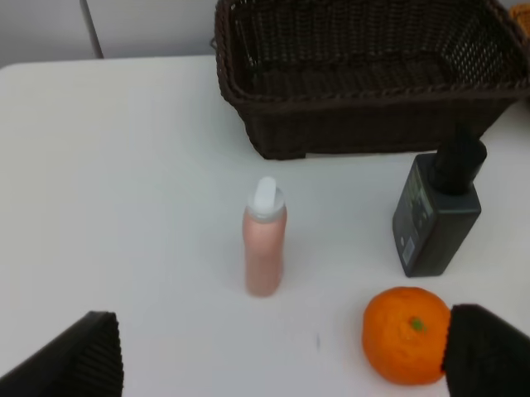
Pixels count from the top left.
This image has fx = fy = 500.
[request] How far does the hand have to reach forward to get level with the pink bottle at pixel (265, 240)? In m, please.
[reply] About 0.215 meters
